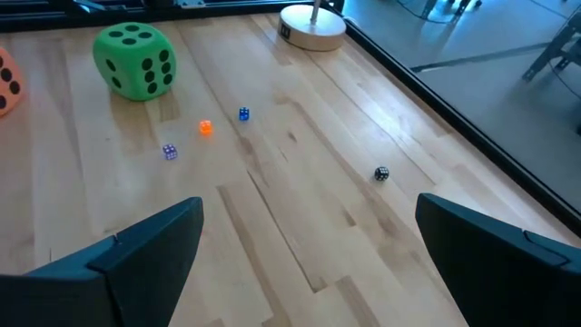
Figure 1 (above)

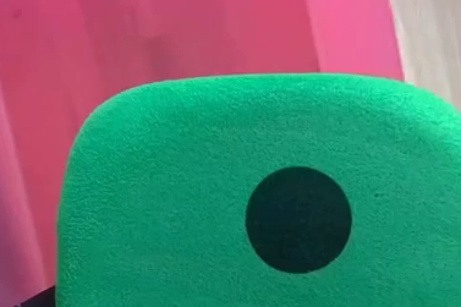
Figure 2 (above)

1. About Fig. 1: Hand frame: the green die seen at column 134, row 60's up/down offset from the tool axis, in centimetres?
Up 4.6 cm
